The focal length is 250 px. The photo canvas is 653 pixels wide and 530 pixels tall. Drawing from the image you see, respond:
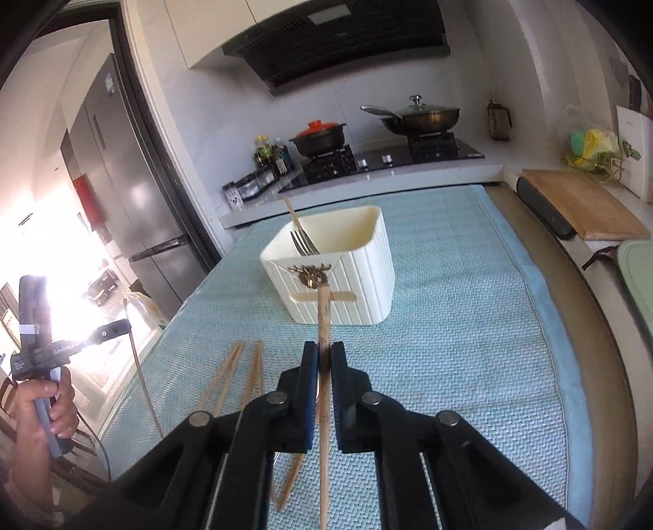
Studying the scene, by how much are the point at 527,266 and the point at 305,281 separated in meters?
0.35

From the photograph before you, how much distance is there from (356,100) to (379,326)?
3.712ft

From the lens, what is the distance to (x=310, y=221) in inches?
15.96

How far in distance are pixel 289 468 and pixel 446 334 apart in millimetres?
245

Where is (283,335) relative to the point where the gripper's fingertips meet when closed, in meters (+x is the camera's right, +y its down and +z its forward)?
(-0.062, 0.047, 0.258)

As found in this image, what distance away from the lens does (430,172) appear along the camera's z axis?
0.61 metres

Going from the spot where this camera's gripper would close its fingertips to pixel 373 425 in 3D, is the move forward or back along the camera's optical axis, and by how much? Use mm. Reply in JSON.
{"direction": "back", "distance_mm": 64}

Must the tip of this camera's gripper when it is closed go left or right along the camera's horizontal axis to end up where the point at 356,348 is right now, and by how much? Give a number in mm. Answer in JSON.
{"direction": "right", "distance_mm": 43}

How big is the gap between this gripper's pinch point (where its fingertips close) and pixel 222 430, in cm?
7.4

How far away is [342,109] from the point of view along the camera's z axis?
101.6 centimetres

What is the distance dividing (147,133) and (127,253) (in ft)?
3.13

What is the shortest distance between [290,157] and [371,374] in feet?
4.08

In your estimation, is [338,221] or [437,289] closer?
[437,289]

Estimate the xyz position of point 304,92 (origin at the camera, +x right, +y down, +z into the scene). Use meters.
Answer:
(-0.092, -0.953, 0.994)

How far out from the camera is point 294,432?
65mm

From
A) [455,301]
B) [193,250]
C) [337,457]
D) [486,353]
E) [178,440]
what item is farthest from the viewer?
[193,250]

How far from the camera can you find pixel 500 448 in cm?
15.4

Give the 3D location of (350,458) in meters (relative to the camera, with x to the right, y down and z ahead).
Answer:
(0.028, 0.178, 0.208)

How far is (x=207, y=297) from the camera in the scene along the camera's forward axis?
22.22 inches

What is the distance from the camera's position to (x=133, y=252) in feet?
4.03

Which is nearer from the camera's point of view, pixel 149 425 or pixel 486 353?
pixel 486 353

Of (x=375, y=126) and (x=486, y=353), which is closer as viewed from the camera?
(x=486, y=353)

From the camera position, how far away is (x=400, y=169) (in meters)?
0.69

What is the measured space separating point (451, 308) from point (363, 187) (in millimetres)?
501

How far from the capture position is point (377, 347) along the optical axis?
0.31 m

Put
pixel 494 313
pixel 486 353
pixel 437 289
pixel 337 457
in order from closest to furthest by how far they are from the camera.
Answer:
pixel 337 457, pixel 486 353, pixel 494 313, pixel 437 289

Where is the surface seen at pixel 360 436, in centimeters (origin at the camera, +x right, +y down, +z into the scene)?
(1.1, 4.4, 6.3)
